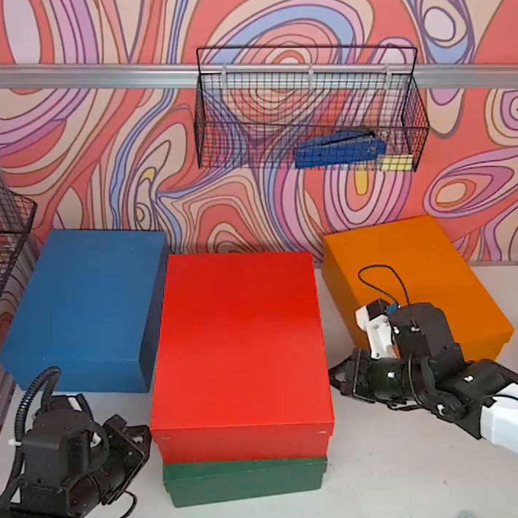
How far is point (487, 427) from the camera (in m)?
0.568
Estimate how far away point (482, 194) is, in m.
1.130
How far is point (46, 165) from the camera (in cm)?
105.7
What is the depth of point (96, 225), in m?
1.181
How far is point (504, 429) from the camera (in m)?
0.554
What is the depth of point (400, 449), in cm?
94.8
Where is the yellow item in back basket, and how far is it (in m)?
(389, 162), 0.857 m
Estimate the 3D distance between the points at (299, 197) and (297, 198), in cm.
0.9
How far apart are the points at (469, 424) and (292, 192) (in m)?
0.682
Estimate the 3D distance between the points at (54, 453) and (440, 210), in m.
0.947
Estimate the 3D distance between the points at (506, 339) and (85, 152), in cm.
88.0
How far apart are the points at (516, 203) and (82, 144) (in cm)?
90.9
